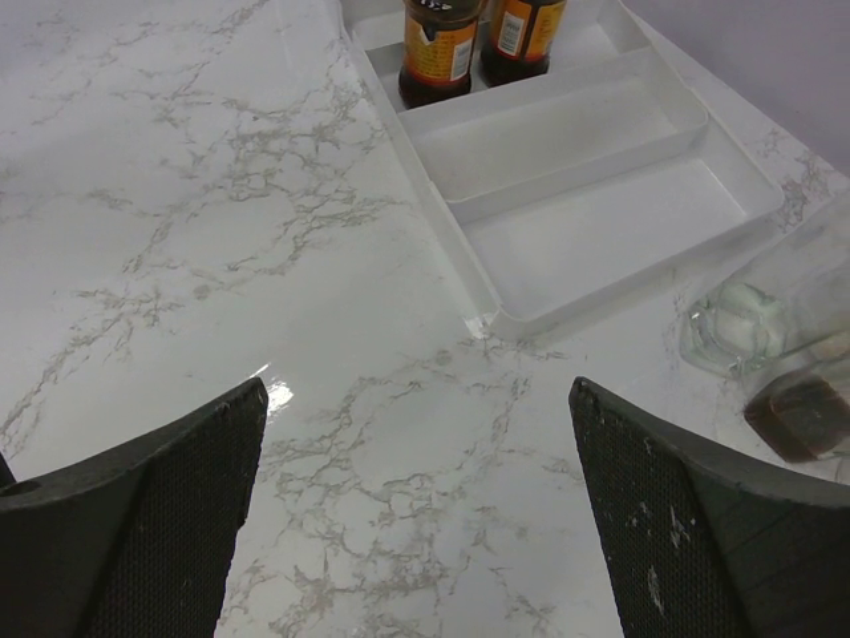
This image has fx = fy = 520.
(1) gripper to the yellow-capped sauce bottle at (523, 27): go left or go right?
Solution: Right.
(2) How far ahead along the tool axis is the yellow-capped sauce bottle at (523, 27) from the TCP, in centimetres?
Solution: 37.8 centimeters.
(3) How much do the fingers need to go left or right to get in line with the white tray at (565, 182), in centimetres?
Solution: 12.5 centimeters to the right.
(4) Is the white tray still farther away than 22 centimeters along the line the tool tip is pointing? Return a boolean.
Solution: True
